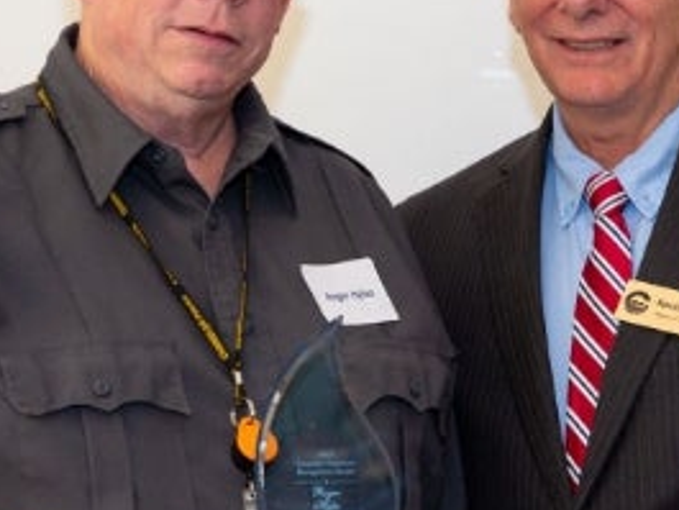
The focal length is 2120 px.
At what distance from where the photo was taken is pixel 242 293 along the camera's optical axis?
7.77 ft

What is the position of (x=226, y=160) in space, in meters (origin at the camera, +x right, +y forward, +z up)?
(-0.13, 2.49, 0.11)

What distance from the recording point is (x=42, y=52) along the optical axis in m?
3.35

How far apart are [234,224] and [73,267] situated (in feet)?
0.76

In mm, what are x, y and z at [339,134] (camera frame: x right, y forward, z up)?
(0, 3319, 189)

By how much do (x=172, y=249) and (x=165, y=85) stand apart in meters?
0.18

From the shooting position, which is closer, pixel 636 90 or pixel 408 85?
pixel 636 90

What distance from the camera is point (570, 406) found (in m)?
2.58

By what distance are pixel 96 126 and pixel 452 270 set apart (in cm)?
61

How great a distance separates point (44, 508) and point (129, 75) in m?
0.51

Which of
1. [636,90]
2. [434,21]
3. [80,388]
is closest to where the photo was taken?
[80,388]

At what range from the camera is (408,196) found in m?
3.28

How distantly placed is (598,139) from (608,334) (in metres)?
0.27

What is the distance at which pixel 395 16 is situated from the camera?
3296 millimetres

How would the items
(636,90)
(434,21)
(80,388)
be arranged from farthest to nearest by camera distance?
(434,21) > (636,90) > (80,388)

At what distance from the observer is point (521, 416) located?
2.59 metres

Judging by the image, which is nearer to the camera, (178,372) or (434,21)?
(178,372)

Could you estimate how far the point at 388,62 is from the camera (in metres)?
3.30

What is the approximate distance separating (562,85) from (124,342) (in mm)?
728

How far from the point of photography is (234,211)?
2453 millimetres

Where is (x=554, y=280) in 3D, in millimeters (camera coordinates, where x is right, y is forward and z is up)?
(277, 2716, -33)

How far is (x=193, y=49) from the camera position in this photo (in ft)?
7.66

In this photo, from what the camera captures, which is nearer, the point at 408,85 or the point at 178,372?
the point at 178,372
